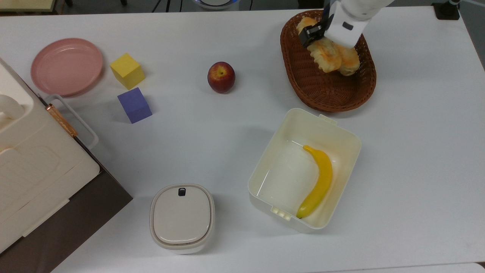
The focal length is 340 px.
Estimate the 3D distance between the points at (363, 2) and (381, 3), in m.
0.030
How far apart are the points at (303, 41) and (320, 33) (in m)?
0.044
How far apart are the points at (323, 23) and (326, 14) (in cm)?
2.4
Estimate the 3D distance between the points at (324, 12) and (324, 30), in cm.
4.0
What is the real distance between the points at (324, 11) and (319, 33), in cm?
5.1
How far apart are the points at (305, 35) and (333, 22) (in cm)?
12.3
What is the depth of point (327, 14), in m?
0.713
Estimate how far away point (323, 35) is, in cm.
77.9
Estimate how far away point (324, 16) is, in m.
0.724
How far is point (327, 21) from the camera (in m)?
0.720
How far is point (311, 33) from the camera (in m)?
0.756
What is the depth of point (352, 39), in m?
0.658
